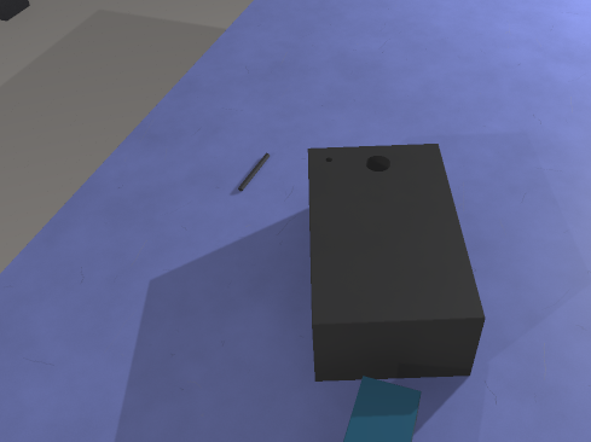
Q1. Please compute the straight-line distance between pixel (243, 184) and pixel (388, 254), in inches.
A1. 7

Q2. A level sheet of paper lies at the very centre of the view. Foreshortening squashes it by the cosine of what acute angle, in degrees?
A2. 45

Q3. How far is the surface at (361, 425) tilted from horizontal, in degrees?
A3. 0

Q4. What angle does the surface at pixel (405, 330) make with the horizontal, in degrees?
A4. 90

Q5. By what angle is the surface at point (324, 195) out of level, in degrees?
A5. 0

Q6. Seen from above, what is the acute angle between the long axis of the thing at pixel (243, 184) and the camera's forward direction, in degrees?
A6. 29

